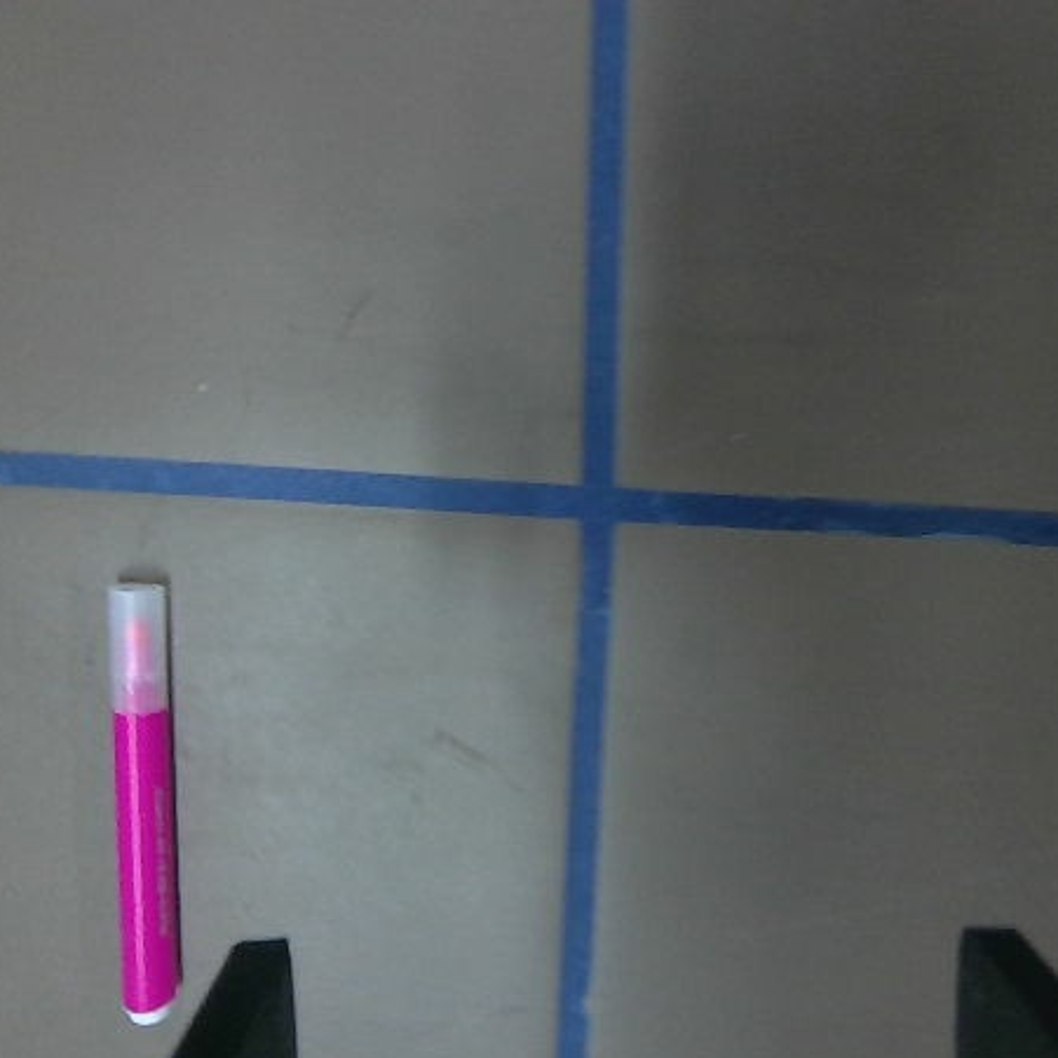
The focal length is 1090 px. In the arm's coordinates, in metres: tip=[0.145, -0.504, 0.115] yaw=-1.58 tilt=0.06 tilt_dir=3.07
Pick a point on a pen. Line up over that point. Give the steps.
Pen: at (141, 810)
Spot straight below the gripper: (581, 697)
Offset right in the image ≈ -0.122 m
Offset up in the image ≈ -0.031 m
Image right, in the arm's axes = (cos(yaw), sin(yaw)) = (cos(-1.58), sin(-1.58)) = (-0.009, -1.000)
Image up, in the arm's axes = (-sin(yaw), cos(yaw)) = (1.000, -0.009)
Move = offset right * image right + offset up * image up = -0.122 * (-0.009, -1.000) + (-0.031) * (1.000, -0.009) = (-0.030, 0.122) m
New position = tip + move = (0.145, -0.504) + (-0.030, 0.122) = (0.115, -0.382) m
Length of the move = sqrt((-0.030)^2 + 0.122^2) = 0.126 m
Lined up to begin with (within 0.02 m)? 0.126 >= 0.02, so no
